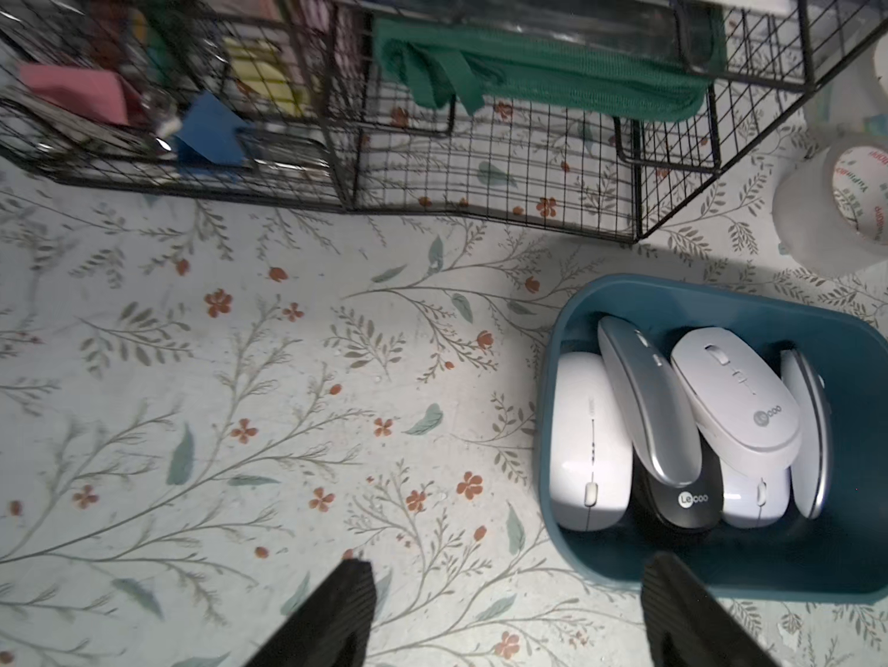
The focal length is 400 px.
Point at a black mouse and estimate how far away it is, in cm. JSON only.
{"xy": [674, 512], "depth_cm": 25.2}
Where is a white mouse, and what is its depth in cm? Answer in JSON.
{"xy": [591, 446], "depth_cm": 24.7}
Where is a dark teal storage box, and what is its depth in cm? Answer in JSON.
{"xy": [841, 556], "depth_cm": 26.2}
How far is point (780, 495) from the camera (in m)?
0.274
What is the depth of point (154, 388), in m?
0.241
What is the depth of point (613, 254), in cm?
30.8
